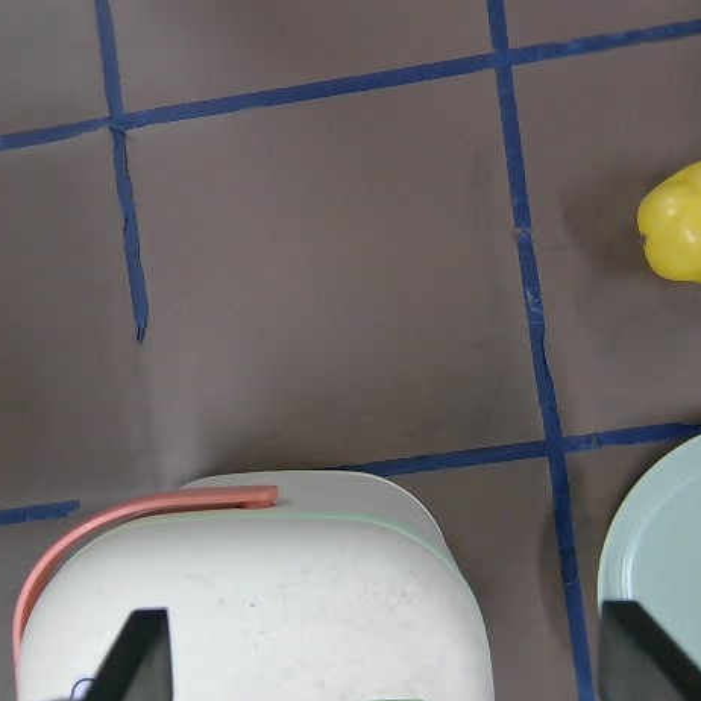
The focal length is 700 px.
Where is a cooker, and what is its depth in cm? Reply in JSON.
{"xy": [278, 609], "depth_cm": 25.8}
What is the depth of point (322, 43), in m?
0.436
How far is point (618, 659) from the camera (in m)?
0.137
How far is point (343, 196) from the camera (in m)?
0.436
